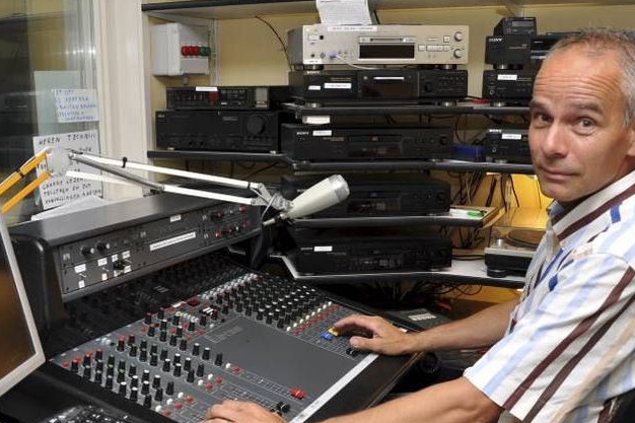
> What is the depth value of the microphone? Reply in plain English.
In this image, the depth of the microphone is roughly 1.66 meters.
